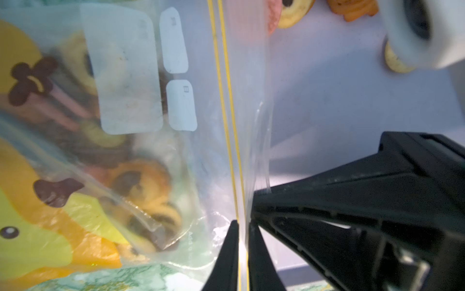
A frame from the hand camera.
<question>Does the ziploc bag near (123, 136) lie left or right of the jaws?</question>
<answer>Left</answer>
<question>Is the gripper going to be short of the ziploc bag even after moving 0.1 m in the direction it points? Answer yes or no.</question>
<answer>No</answer>
